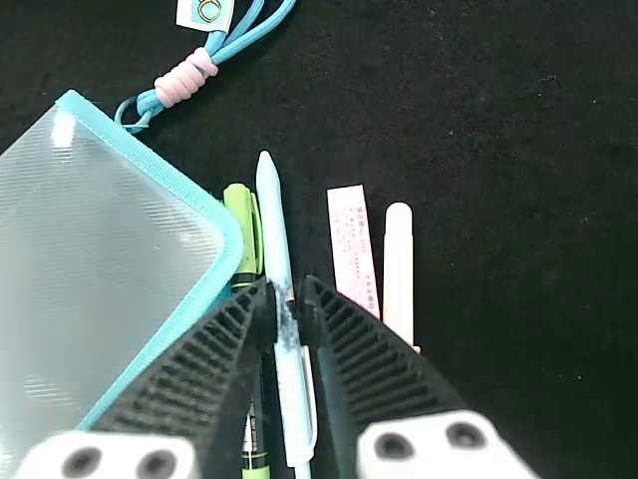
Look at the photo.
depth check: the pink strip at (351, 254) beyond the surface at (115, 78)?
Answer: Nope.
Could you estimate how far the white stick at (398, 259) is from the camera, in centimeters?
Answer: 19.6 centimeters.
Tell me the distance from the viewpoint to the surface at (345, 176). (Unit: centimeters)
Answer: 21.5 centimeters.
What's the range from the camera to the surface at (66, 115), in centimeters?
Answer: 23.1 centimeters.
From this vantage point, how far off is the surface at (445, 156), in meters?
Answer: 0.212 meters.
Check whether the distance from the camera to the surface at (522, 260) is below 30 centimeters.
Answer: Yep.
